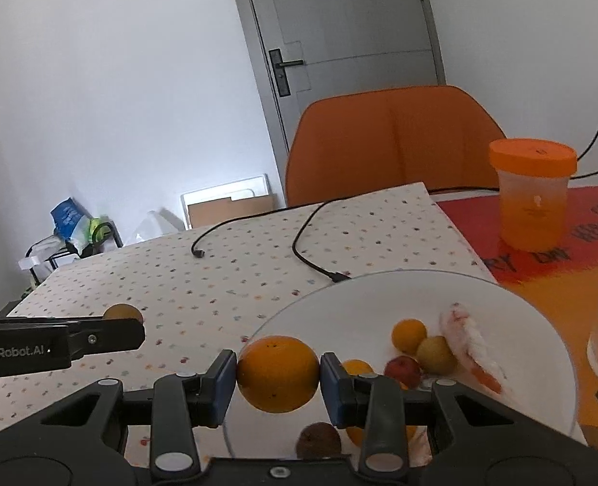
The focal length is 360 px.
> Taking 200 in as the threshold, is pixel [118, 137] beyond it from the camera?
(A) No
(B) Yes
A
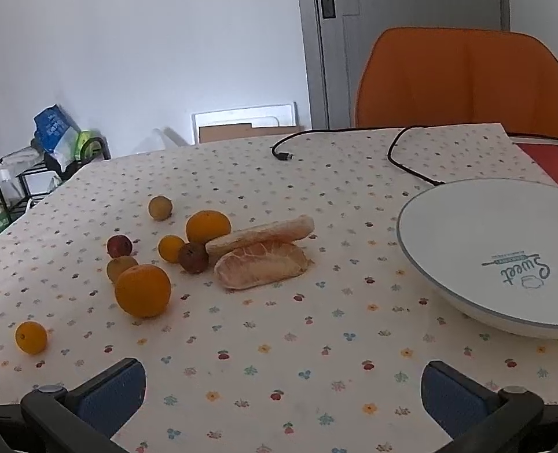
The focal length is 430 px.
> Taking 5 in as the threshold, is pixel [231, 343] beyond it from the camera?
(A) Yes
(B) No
A
